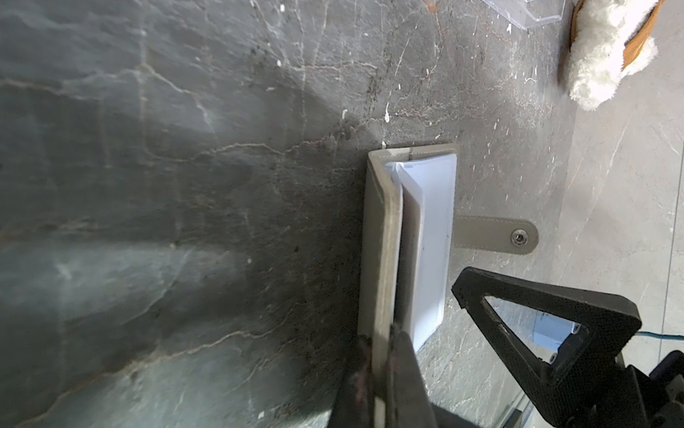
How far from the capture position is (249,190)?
106 mm

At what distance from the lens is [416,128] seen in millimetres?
174

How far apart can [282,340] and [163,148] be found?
2.78 inches

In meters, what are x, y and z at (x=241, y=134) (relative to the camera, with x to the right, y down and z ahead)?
(-0.027, -0.021, 0.100)

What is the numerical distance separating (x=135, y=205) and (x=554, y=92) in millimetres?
502

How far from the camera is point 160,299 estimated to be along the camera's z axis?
9.5 centimetres

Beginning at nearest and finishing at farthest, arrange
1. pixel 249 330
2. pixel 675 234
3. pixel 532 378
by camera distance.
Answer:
pixel 249 330 < pixel 532 378 < pixel 675 234

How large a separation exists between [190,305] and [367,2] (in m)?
0.109

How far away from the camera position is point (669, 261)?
23.64 inches

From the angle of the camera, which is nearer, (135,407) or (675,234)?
(135,407)

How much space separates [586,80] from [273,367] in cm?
47.0

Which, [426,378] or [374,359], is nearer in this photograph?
[374,359]

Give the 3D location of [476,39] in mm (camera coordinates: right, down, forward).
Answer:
(85, -103, 211)

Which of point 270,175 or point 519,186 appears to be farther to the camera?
point 519,186

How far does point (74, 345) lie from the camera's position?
8.4cm

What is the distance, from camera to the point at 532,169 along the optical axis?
399 millimetres

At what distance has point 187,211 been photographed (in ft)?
0.310

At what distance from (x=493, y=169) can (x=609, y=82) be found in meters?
0.261

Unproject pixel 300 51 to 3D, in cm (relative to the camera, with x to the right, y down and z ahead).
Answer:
(-1.3, -4.7, 10.9)

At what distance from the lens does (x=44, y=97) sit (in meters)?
0.069

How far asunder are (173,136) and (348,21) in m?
0.071

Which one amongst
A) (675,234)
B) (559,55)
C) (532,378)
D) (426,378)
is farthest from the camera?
(675,234)

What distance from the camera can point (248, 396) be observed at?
124mm
